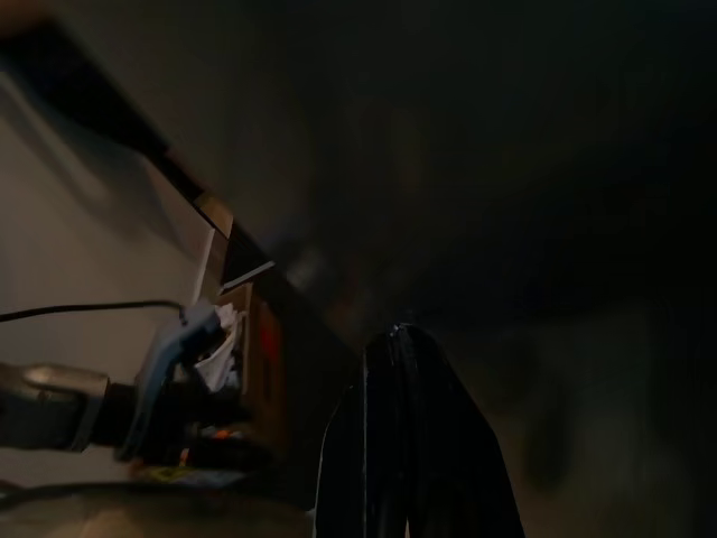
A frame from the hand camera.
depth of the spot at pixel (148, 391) ~329 mm.
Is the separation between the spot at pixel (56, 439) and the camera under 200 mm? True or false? False.
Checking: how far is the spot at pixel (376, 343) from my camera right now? ~97 mm.
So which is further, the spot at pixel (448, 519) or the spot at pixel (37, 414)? The spot at pixel (37, 414).
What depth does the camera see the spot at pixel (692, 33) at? ~84 mm.
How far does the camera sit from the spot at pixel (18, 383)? ~301 mm.
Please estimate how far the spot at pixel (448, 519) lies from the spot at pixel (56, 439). ~345 mm.
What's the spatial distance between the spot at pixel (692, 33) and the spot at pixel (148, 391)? ~356 mm.
